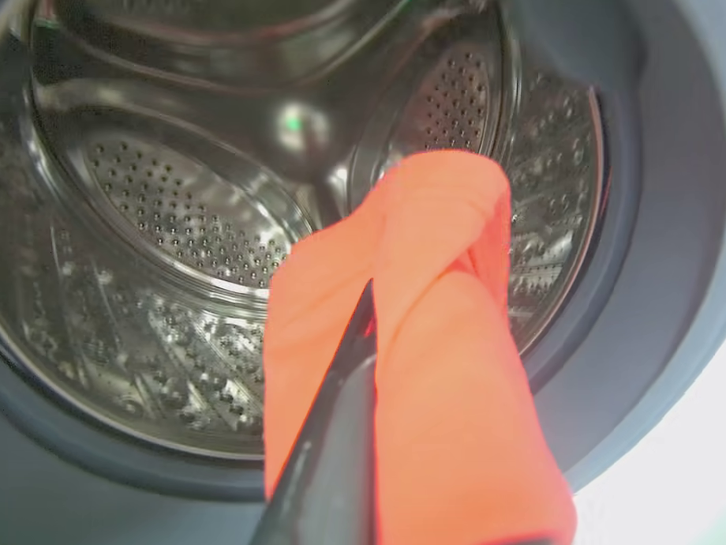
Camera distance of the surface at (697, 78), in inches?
4.3in

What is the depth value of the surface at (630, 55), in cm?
12.6cm

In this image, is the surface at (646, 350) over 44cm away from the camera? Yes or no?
no

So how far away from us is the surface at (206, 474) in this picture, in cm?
23.7cm

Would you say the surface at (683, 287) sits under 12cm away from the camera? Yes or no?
no

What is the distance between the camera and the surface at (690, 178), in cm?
14.7cm

